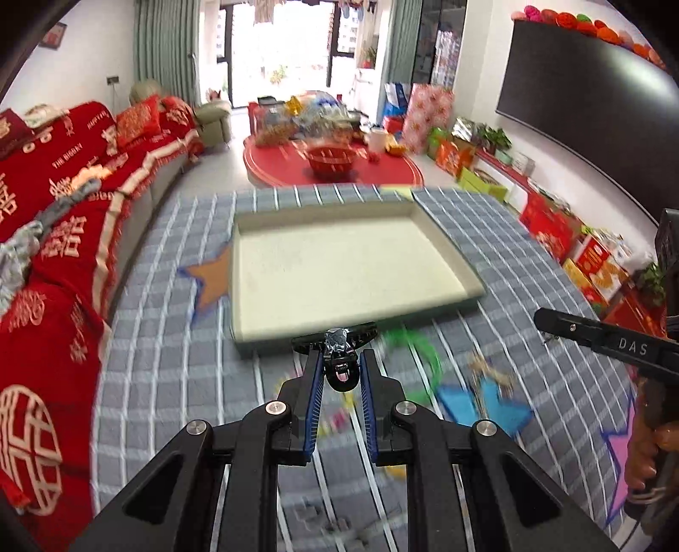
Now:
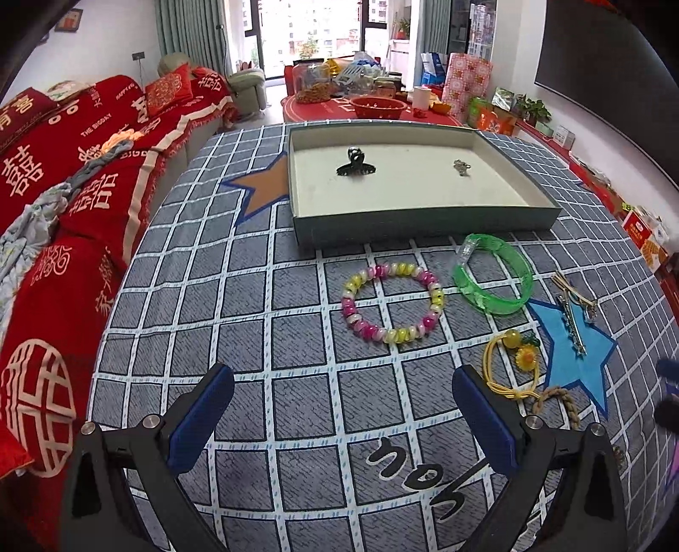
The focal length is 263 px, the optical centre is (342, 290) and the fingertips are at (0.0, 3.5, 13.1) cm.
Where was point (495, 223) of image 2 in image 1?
[416, 313]
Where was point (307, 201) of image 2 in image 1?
[248, 300]
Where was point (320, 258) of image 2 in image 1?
[256, 358]
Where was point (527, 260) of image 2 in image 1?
[443, 347]
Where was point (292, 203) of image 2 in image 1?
[234, 306]
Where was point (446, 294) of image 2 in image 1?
[358, 392]
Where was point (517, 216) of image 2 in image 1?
[437, 306]
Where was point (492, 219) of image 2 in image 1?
[413, 311]
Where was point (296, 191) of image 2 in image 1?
[238, 289]
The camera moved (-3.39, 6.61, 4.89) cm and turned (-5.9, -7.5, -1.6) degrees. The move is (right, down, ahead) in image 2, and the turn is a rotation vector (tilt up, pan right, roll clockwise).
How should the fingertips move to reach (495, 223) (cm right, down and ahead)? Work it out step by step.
In image 1: (416, 313)
Lens distortion: too large to triangulate
Estimated depth ~ 21.2 cm
Right of the camera ~ 14.5 cm
Down from the camera ~ -6.4 cm
From the fingertips = (right, down, depth) - fingertips = (14.5, -6.4, 21.2) - (0.0, 3.5, 13.1) = (14.5, -9.9, 8.1) cm
Between the fingers? no
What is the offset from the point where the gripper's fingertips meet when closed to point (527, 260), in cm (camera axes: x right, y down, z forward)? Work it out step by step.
In image 1: (443, 347)
Lens distortion: too large to triangulate
Estimated depth ~ 20.3 cm
Right of the camera ~ 17.6 cm
Down from the camera ~ -2.8 cm
From the fingertips = (right, down, depth) - fingertips = (17.6, -2.8, 20.3) - (0.0, 3.5, 13.1) = (17.6, -6.3, 7.2) cm
Between the fingers? no
